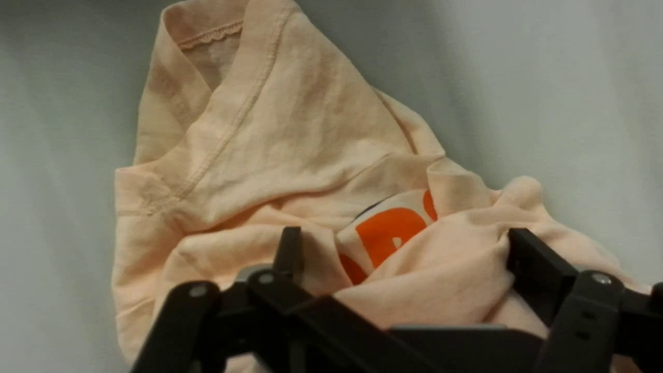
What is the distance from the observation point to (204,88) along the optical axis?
187 mm

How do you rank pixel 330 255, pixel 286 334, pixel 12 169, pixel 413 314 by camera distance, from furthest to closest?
pixel 12 169
pixel 330 255
pixel 413 314
pixel 286 334

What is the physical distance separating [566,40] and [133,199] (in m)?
0.193

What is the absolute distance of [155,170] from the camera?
175 millimetres

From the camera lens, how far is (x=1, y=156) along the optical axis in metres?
0.179

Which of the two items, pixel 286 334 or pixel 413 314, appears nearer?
pixel 286 334

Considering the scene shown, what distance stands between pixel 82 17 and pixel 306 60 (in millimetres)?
109

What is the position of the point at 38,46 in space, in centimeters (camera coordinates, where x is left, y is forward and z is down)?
(13.9, 18.0, -6.7)

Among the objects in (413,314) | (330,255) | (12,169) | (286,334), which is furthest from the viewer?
(12,169)

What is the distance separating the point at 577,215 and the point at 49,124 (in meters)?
0.249

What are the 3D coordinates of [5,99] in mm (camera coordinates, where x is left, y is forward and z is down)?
(154, 179, -42)

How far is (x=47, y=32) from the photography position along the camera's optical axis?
0.180 metres

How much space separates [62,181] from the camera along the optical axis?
18.4 cm

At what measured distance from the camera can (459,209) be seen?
0.531 feet

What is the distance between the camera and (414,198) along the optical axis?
168 mm

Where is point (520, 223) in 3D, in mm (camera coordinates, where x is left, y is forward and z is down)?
(-75, 153, 14)

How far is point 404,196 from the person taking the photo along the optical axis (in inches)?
6.65

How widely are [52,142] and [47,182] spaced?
0.020 m

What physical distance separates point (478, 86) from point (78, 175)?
208mm

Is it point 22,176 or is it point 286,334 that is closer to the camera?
point 286,334

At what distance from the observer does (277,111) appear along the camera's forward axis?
18.3 centimetres

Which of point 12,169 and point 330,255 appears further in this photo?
point 12,169

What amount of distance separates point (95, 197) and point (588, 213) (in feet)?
0.751
